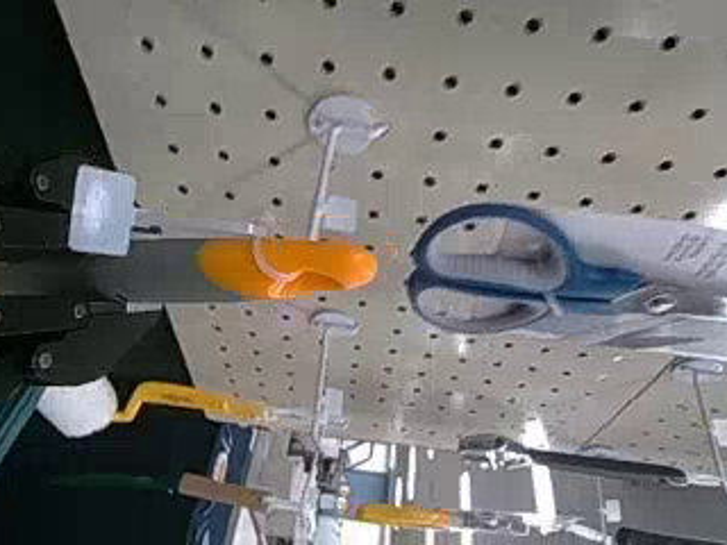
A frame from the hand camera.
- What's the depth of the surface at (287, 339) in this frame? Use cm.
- That's 40.3 cm.
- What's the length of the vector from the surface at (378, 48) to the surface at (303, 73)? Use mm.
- Roughly 37 mm.
